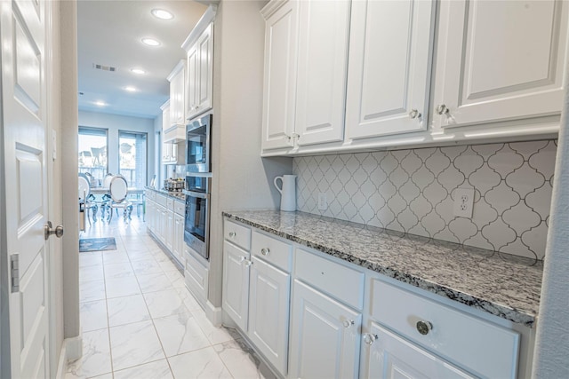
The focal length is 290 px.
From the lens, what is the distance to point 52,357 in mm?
1274

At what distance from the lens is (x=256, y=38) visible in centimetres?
221

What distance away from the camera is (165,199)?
3.95m

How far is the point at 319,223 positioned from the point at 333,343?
0.73 meters

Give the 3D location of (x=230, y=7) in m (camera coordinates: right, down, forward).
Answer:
(-0.39, -1.31, 2.10)

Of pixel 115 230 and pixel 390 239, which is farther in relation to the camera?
pixel 115 230

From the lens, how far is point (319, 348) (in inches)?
48.9

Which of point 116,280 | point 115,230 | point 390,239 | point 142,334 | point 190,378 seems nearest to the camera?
point 390,239

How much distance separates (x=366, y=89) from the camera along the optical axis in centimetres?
140

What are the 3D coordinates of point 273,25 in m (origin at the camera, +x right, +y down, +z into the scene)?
(-0.08, -1.19, 2.10)

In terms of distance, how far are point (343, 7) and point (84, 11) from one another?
2525 mm

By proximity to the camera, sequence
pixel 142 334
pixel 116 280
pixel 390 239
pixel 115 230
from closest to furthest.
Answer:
pixel 390 239, pixel 142 334, pixel 116 280, pixel 115 230

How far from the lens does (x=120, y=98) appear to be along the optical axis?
589 centimetres

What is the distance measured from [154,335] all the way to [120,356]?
259mm

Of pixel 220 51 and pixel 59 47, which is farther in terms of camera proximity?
pixel 220 51

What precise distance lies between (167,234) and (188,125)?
1785 millimetres

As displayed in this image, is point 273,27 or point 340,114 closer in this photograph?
point 340,114

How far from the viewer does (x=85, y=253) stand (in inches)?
156

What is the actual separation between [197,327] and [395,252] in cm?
173

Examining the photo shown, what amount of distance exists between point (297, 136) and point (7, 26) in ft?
4.70

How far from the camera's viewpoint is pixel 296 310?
1.40m

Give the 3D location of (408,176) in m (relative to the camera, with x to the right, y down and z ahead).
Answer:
(0.65, -0.07, 1.53)

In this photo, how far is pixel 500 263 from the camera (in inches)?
40.3
